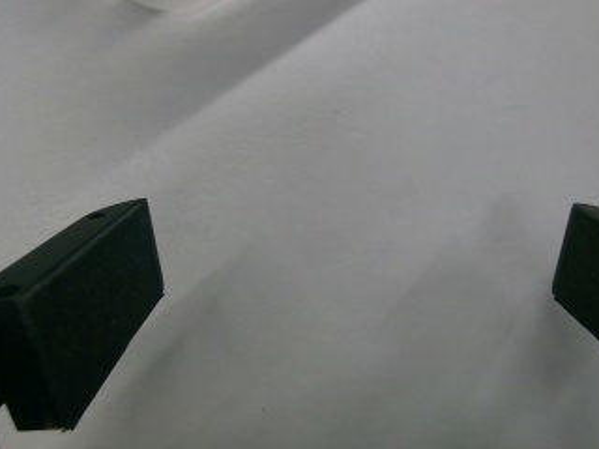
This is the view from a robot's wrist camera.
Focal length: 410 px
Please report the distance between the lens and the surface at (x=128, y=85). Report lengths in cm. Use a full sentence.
The depth of the surface at (x=128, y=85) is 15.0 cm.
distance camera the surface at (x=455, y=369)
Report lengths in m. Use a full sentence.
Relative to the camera, the surface at (x=455, y=369) sits at a depth of 0.101 m.
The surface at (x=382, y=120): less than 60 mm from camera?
No
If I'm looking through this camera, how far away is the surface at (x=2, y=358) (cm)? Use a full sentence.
The range from the camera to the surface at (x=2, y=358) is 6.0 cm.
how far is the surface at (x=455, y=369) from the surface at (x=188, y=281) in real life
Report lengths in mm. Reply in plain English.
Straight-line distance, the surface at (x=188, y=281) to the surface at (x=455, y=369): 77 mm.
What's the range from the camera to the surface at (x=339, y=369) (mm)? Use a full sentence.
The distance between the lens and the surface at (x=339, y=369) is 104 mm.
